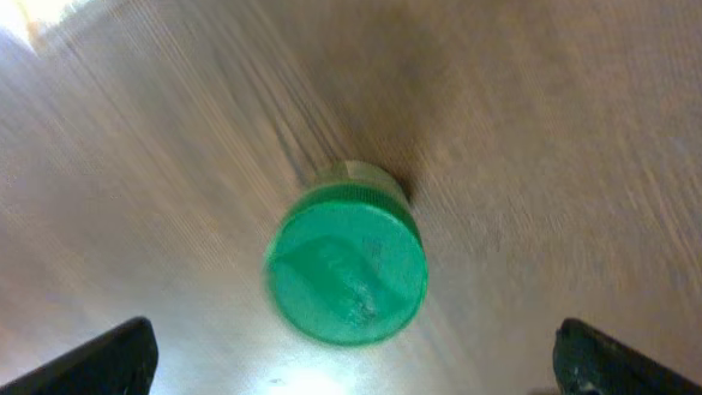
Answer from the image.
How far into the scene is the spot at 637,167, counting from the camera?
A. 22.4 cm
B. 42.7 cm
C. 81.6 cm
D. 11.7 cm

A

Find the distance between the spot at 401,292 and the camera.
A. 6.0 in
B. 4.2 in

A

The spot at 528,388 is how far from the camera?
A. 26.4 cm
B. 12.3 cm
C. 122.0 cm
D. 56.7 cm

A

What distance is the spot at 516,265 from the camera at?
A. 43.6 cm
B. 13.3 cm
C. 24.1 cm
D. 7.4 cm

C

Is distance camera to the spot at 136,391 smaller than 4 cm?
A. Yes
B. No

B

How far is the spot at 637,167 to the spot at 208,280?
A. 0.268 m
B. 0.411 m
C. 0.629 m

A

